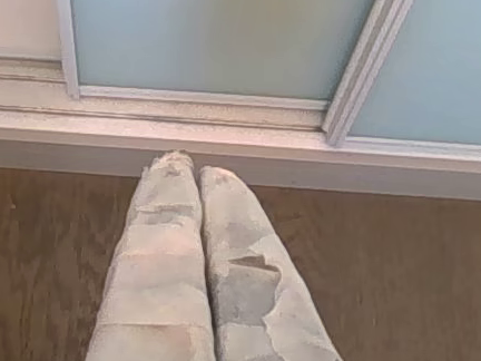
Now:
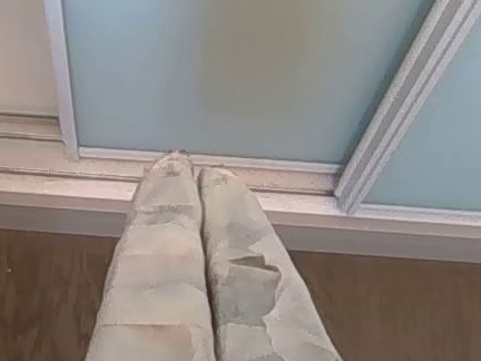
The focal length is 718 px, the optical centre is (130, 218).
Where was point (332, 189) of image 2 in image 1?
[320, 125]
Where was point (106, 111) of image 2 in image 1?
[105, 46]
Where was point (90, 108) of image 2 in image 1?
[90, 43]
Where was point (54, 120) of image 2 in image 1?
[56, 64]
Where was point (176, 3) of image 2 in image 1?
out of view
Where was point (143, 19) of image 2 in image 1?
out of view
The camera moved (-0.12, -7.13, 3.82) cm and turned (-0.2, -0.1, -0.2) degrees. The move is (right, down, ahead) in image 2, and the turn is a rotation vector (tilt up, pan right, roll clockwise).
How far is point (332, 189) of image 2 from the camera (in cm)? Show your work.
In image 1: (320, 125)
Lens distortion: small
Corrected for the turn = (320, 125) rotated by (0.2, 0.1, 0.2) degrees = (322, 123)
Shift in y = 123 − 189 = -66 px
Pixels from centre = 123 − 218 = -95 px
Depth = (focal length × move down − pixels from centre × move ahead) ÷ shift = (718 × (-7.13) − (-95) × 3.82) ÷ (-66) = (-5119.34 − (-362.9)) ÷ (-66) = -4756.44 ÷ (-66) = 72.1 cm
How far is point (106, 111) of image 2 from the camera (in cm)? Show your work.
In image 1: (105, 46)
Lens distortion: small
Corrected for the turn = (105, 46) rotated by (0.2, 0.1, 0.2) degrees = (107, 43)
Shift in y = 43 − 111 = -68 px
Pixels from centre = 43 − 218 = -175 px
Depth = (focal length × move down − pixels from centre × move ahead) ÷ shift = (718 × (-7.13) − (-175) × 3.82) ÷ (-68) = (-5119.34 − (-668.5)) ÷ (-68) = -4450.84 ÷ (-68) = 65.5 cm
